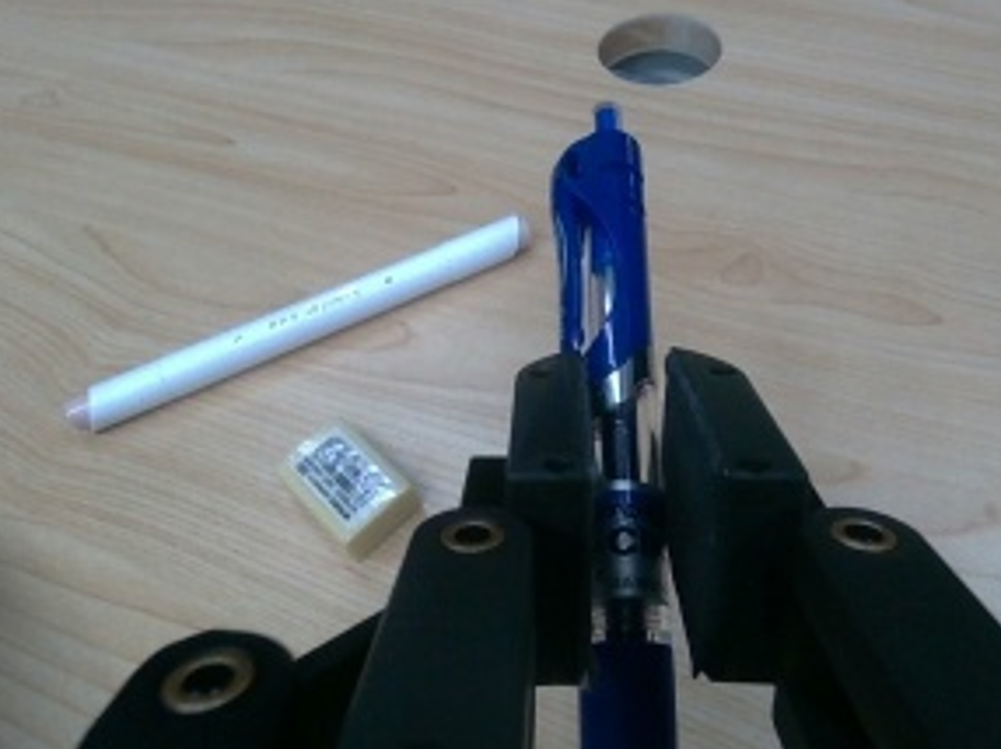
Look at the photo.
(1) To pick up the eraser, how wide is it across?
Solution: 2.1 cm.
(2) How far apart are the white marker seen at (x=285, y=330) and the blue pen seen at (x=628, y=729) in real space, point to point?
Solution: 17.4 cm.
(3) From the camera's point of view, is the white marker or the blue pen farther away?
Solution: The white marker.
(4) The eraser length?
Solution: 3.3 cm.
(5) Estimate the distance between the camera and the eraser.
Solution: 18.9 cm.
